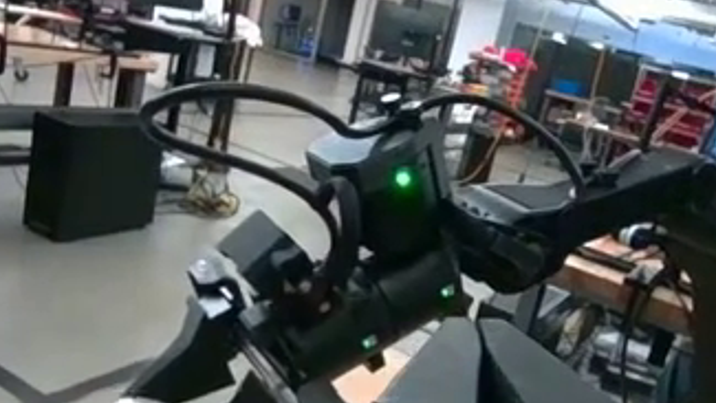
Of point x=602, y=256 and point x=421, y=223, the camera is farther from point x=602, y=256.
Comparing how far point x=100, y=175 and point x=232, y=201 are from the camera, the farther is point x=232, y=201.
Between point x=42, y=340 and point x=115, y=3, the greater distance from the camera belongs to point x=115, y=3.
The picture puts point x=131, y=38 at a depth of 414 cm.
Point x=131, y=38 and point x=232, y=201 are 108 cm apart.
